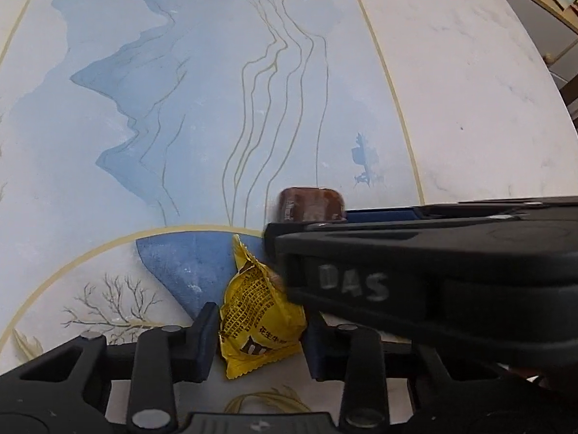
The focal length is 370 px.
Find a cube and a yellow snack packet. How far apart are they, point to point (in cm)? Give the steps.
Cube: pixel (311, 202), depth: about 17.4 cm
Yellow snack packet: pixel (258, 325), depth: about 15.0 cm
Gap in the image plane: about 5.9 cm
Depth gap = 17.4 - 15.0 = 2.4 cm
Total distance = sqrt(gap in the image plane^2 + depth gap^2) = sqrt(5.9^2 + 2.4^2) = 6.4 cm
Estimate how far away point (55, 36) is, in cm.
20.5
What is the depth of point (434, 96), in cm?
26.2
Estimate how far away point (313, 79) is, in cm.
23.6
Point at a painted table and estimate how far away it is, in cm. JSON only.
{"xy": [20, 118], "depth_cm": 18.2}
